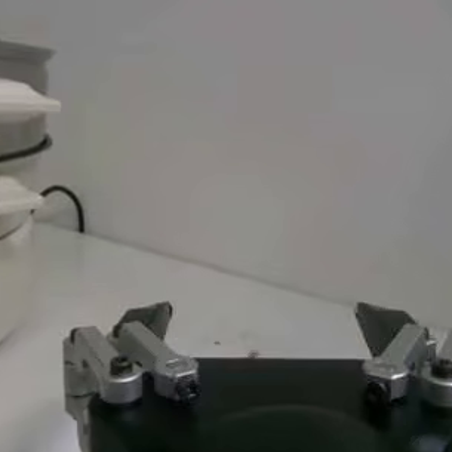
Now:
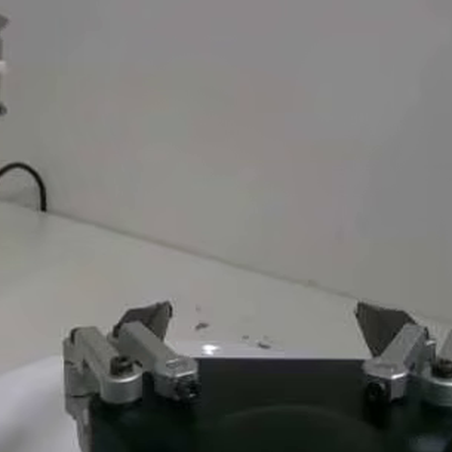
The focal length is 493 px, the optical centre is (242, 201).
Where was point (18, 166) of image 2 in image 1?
[57, 189]
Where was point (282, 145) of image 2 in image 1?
[324, 164]
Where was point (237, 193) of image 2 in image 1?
[279, 212]
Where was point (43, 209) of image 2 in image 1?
[81, 230]
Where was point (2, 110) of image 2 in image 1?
[48, 142]
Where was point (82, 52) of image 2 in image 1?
[117, 74]
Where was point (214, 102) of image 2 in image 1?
[253, 122]
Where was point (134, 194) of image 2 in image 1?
[172, 215]
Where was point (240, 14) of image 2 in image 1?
[278, 31]
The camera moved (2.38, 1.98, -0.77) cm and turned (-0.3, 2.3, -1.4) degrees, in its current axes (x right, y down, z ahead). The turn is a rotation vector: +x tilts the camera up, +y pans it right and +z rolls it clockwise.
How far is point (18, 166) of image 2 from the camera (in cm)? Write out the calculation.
Same point in image 1: (57, 189)
Lens distortion: small
With the camera's turn undone = (57, 189) rotated by (0.3, -2.3, 1.4) degrees = (34, 181)
Parallax in x = 34 - 18 = 16 px
Pixels from centre = 34 - 242 = -208 px
Depth = (focal length × move right - pixels from centre × move ahead) / parallax = (493 × 2.38 - (-208) × (-0.77)) / 16 = (1173.34 - 160.16) / 16 = 1013.18 / 16 = 63.3 cm
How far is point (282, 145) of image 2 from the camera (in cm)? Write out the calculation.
Same point in image 1: (324, 164)
Lens distortion: small
With the camera's turn undone = (324, 164) rotated by (0.3, -2.3, 1.4) degrees = (305, 163)
Parallax in x = 305 - 282 = 23 px
Pixels from centre = 305 - 242 = 63 px
Depth = (focal length × move right - pixels from centre × move ahead) / parallax = (493 × 2.38 - 63 × (-0.77)) / 23 = (1173.34 - (-48.51)) / 23 = 1221.85 / 23 = 53.1 cm
